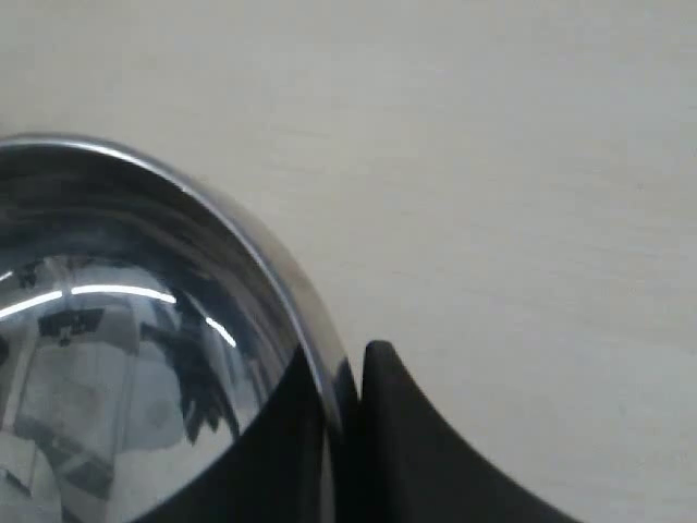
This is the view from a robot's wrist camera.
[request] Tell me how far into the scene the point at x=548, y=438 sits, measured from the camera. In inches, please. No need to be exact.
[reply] 6 inches
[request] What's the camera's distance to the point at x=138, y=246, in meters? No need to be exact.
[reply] 0.14 meters
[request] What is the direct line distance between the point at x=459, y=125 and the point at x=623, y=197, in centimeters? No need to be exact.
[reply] 5 centimeters
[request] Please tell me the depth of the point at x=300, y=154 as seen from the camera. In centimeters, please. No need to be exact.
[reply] 18 centimeters
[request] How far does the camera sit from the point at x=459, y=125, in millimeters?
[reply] 170 millimeters
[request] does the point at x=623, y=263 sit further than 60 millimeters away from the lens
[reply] yes
